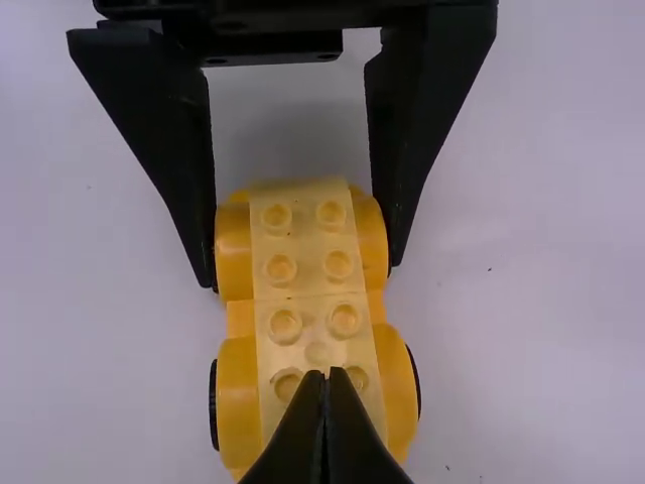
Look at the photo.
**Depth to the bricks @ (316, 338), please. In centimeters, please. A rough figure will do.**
10 centimeters.

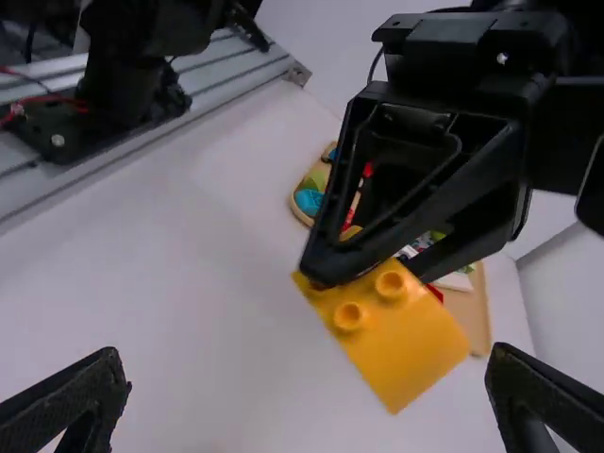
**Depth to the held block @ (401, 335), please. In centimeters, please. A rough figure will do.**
11 centimeters.

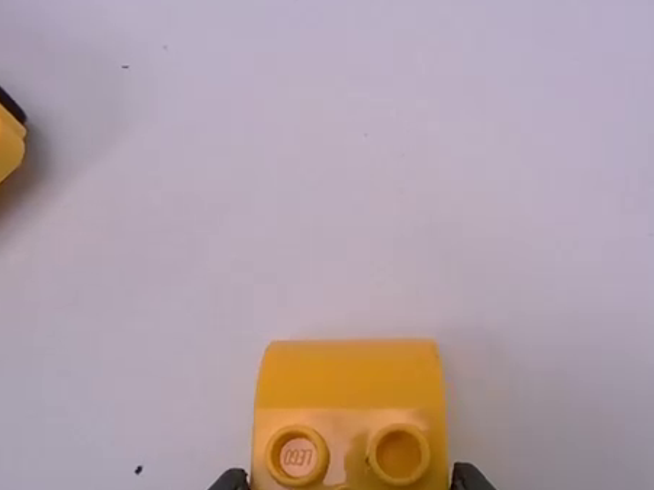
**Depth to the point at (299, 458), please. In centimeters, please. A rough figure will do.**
9 centimeters.

